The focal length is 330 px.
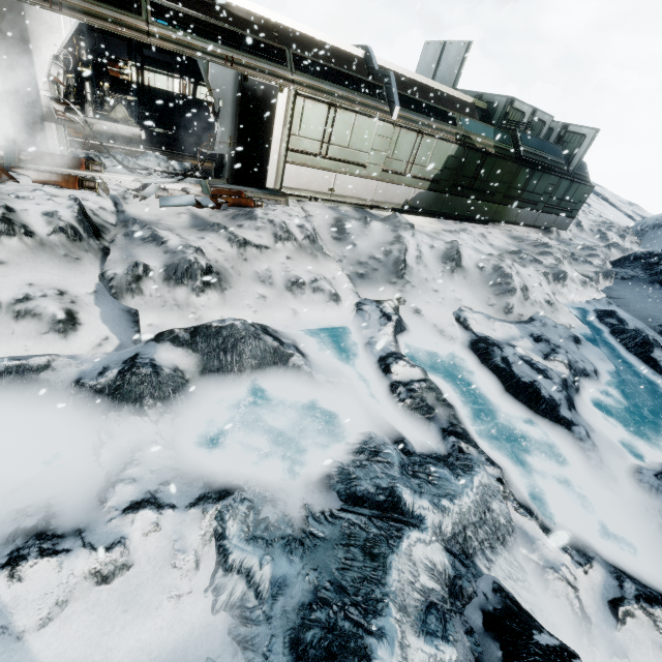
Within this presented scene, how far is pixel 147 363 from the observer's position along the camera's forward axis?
14.9ft

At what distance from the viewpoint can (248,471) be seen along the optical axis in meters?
4.12

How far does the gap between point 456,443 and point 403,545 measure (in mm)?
2089

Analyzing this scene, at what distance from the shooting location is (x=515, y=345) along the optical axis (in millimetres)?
7805

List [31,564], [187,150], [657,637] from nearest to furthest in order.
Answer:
[31,564]
[657,637]
[187,150]

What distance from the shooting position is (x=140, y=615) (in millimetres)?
2703

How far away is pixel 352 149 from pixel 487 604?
11579 mm

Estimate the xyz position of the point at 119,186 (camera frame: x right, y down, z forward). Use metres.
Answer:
(-5.09, -3.47, 7.97)

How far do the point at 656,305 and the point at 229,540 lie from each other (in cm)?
1813

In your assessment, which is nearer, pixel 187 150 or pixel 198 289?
pixel 198 289

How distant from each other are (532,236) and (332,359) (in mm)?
16389

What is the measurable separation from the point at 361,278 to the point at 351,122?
5.38 metres

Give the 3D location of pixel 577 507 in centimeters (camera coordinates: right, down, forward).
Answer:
(371, 265, 498)

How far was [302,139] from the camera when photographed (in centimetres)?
1001

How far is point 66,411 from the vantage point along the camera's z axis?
13.5 ft

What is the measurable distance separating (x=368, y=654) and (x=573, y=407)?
6221mm

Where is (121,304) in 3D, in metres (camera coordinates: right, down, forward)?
(-3.49, -0.44, 5.51)

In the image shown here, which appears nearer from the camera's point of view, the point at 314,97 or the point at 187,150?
the point at 314,97

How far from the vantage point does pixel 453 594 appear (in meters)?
3.22

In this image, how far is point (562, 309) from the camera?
1097cm

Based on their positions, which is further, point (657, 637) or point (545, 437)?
point (545, 437)

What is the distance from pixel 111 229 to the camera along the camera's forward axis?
6652 millimetres

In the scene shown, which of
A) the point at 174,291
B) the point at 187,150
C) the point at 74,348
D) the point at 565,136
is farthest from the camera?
the point at 565,136
